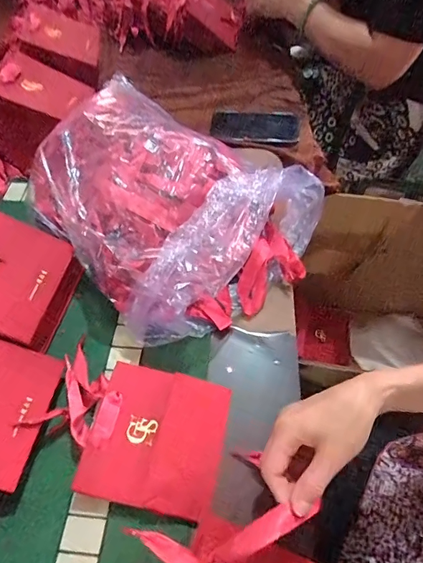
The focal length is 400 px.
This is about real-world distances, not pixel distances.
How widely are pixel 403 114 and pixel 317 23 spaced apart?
251mm

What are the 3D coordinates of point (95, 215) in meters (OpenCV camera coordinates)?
(-0.144, -0.081, 0.502)

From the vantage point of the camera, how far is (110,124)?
524 mm

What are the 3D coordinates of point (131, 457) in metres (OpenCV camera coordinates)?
(-0.083, 0.183, 0.421)

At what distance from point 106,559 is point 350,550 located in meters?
0.273

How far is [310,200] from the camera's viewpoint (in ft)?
1.783

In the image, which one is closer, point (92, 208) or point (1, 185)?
point (92, 208)

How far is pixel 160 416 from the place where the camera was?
1.472ft

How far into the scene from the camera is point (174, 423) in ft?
1.469

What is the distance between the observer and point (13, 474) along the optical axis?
40.1 centimetres

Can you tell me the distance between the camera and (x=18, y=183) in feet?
2.213

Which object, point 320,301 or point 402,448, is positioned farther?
point 320,301

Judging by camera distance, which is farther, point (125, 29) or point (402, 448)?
point (125, 29)

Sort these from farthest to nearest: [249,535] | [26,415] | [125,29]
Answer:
[125,29], [26,415], [249,535]

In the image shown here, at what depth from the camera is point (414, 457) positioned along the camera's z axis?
0.494 m

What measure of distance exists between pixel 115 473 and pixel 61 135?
0.423 m

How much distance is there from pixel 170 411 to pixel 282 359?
0.149 meters

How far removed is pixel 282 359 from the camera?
0.501 meters

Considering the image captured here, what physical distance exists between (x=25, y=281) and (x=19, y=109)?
1.018ft

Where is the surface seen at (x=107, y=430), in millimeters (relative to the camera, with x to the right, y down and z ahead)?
(-110, 159, 429)

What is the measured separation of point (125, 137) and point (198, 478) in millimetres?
409

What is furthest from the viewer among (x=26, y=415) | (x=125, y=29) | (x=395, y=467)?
(x=125, y=29)

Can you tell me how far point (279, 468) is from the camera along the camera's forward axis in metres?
0.356
